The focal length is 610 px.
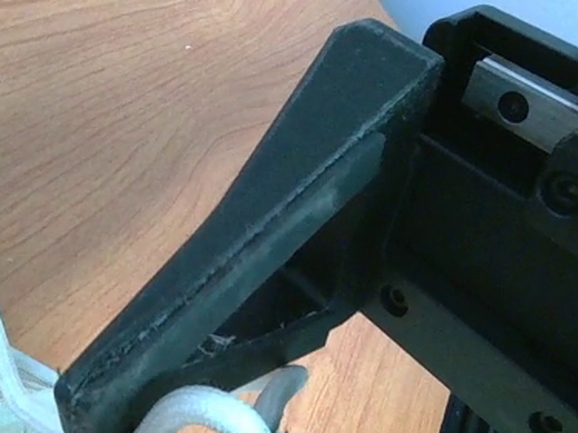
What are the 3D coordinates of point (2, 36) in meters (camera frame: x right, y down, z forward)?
(-0.117, -0.073, 0.244)

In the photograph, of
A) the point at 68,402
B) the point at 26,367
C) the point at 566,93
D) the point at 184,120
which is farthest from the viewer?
the point at 184,120

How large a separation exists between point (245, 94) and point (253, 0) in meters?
0.09

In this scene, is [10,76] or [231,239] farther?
[10,76]

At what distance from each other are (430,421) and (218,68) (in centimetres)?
23.3

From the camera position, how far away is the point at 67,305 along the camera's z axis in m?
0.21

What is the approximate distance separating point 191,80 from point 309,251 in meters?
0.22

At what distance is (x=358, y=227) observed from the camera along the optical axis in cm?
11.2

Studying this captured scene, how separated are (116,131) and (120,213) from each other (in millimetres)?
40

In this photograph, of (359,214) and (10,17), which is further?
(10,17)

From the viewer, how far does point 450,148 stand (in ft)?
0.37

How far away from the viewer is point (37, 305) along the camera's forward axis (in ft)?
0.67

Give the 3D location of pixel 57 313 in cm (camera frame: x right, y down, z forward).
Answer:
(-8.2, 3.4, 20.8)

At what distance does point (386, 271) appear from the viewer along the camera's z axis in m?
0.13

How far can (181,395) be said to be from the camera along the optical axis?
3.37 inches

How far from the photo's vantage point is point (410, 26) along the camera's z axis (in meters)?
0.62

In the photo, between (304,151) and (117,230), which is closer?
(304,151)

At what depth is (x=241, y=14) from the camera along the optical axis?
0.38 metres

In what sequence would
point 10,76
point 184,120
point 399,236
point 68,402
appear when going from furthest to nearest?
1. point 184,120
2. point 10,76
3. point 399,236
4. point 68,402

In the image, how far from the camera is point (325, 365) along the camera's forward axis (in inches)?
11.72

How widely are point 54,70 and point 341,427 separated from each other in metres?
0.21

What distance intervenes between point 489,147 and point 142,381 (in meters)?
0.07

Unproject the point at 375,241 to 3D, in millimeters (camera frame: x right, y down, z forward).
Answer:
(17, 5, 122)
